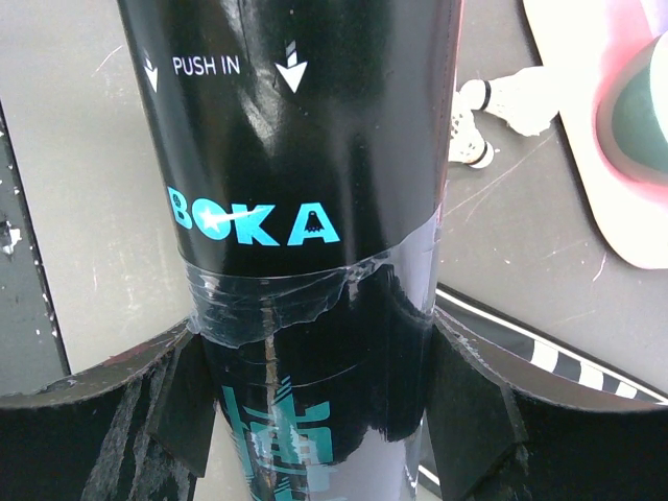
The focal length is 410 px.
1. Which would the camera see as farther away: the spot at pixel (108, 73) or the spot at pixel (437, 80)?
the spot at pixel (108, 73)
2. Report the depth value at the spot at pixel (609, 39). No need to be exact.
45 cm
3. Quick one: depth of the spot at pixel (428, 455)? No need to be exact.
32 cm
4. What's the range from the camera to the spot at pixel (390, 33)? No need to be exact.
6 cm
5. How far back from the lens is the spot at pixel (108, 99)? No need to be exact.
28 cm
6. distance camera the spot at pixel (605, 310)
No need to be exact.
44 cm
7. What distance is there between the spot at pixel (390, 33) and the spot at pixel (428, 455)? No need to be exact.
33 cm
